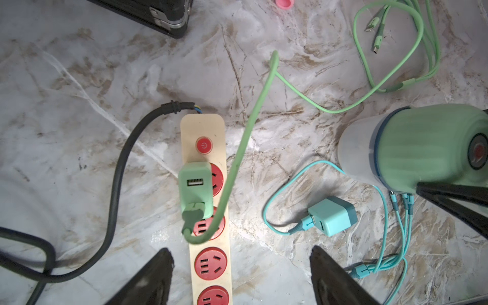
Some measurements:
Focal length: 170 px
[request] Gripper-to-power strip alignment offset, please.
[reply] 40mm left, then 34mm up
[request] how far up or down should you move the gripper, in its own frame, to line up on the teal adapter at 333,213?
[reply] 70mm down
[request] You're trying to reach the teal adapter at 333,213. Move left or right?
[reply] Right
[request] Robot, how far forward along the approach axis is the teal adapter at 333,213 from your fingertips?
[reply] 103mm
